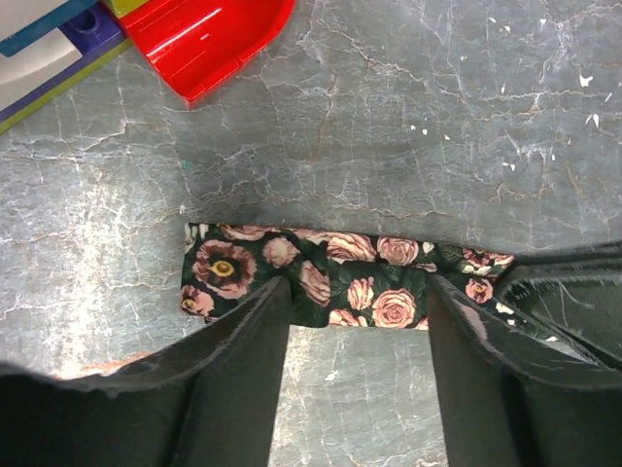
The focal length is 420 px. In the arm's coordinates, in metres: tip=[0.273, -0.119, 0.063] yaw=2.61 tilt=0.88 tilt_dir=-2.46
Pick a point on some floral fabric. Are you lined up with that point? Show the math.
Floral fabric: at (357, 274)
Where the gripper would land if it went straight down: (320, 270)
Offset right in the image ~ 0.018 m
Offset up in the image ~ -0.003 m
Image right, in the arm's axes = (cos(yaw), sin(yaw)) = (cos(2.61), sin(2.61)) = (-0.862, 0.507)
Image up, in the arm's axes = (-sin(yaw), cos(yaw)) = (-0.507, -0.862)
Move = offset right * image right + offset up * image up = 0.018 * (-0.862, 0.507) + (-0.003) * (-0.507, -0.862) = (-0.014, 0.012) m
Goal = tip + move = (0.273, -0.119) + (-0.014, 0.012) = (0.259, -0.107) m
Length of the move = sqrt((-0.014)**2 + 0.012**2) = 0.018 m
Lined up (within 0.02 m)? 0.018 < 0.02, so yes
